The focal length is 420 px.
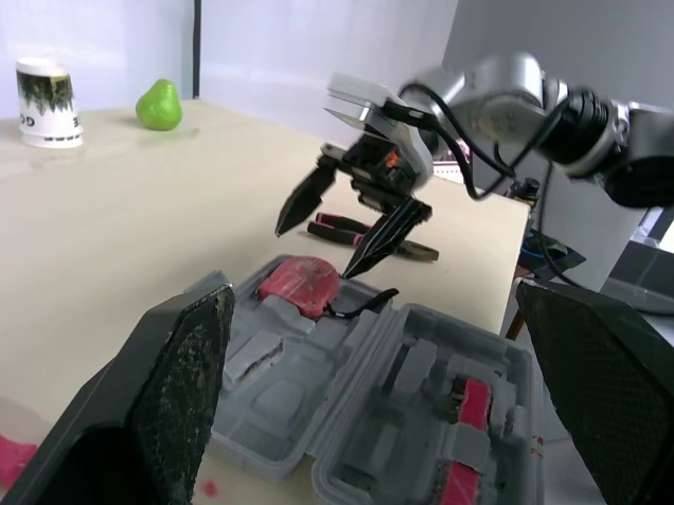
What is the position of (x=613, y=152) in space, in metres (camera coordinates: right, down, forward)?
(0.221, -0.080, 0.329)

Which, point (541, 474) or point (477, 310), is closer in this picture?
point (541, 474)

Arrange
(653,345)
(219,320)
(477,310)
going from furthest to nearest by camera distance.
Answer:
(477,310)
(219,320)
(653,345)

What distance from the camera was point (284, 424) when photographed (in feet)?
0.787

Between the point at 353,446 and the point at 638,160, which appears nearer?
the point at 353,446

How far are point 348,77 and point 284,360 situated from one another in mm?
203

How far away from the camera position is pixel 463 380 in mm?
294

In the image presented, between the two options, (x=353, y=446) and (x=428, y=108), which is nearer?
(x=353, y=446)

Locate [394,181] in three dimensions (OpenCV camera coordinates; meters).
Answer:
(0.045, -0.055, 0.323)

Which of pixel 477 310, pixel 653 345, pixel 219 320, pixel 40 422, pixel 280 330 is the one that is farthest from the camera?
pixel 477 310

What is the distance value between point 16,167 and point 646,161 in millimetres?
647

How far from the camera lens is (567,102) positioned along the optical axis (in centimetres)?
31.5

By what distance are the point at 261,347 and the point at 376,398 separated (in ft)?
0.280

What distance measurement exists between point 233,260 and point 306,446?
0.210 m

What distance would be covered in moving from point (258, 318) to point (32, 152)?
1.473ft

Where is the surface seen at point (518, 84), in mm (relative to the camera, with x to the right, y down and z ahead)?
(138, -127, 312)

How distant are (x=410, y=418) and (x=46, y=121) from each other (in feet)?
1.997

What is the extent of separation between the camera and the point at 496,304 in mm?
408

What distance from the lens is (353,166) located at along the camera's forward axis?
33.3 cm

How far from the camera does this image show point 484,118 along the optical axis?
33.1 cm

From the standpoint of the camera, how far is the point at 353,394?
0.260m

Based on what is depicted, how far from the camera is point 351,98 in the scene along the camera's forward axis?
11.60 inches

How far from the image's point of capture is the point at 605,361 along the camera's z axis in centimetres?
7.0
